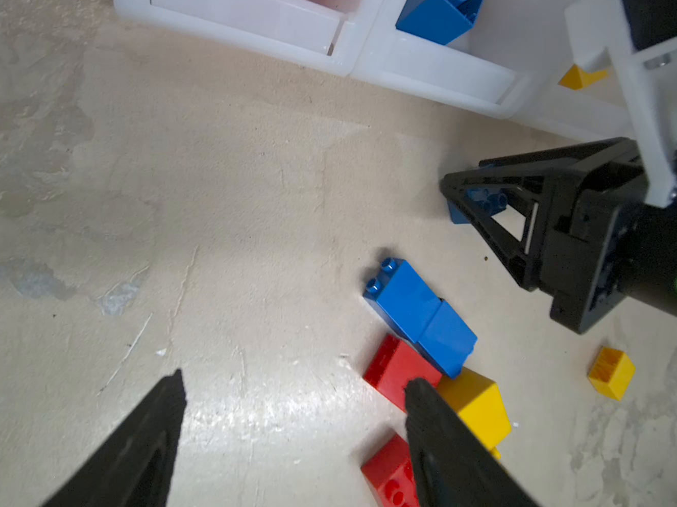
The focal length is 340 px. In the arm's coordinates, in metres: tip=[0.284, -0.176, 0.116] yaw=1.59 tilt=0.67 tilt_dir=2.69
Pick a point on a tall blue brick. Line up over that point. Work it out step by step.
Tall blue brick: pixel (440, 12)
Going straight down, the gripper lands at: (232, 325)
Error right in the image ~ 0.113 m
Error up in the image ~ 0.169 m
Image right, in the arm's axes = (cos(yaw), sin(yaw)) = (cos(1.59), sin(1.59)) = (-0.019, 1.000)
Image up, in the arm's axes = (-sin(yaw), cos(yaw)) = (-1.000, -0.019)
Move = error right * image right + error up * image up = 0.113 * (-0.019, 1.000) + 0.169 * (-1.000, -0.019) = (-0.171, 0.110) m
Goal = tip + move = (0.284, -0.176) + (-0.171, 0.110) = (0.113, -0.066) m
Length of the move = sqrt((-0.171)**2 + 0.110**2) = 0.203 m
Already lined up (within 0.02 m)? 0.203 >= 0.02, so no
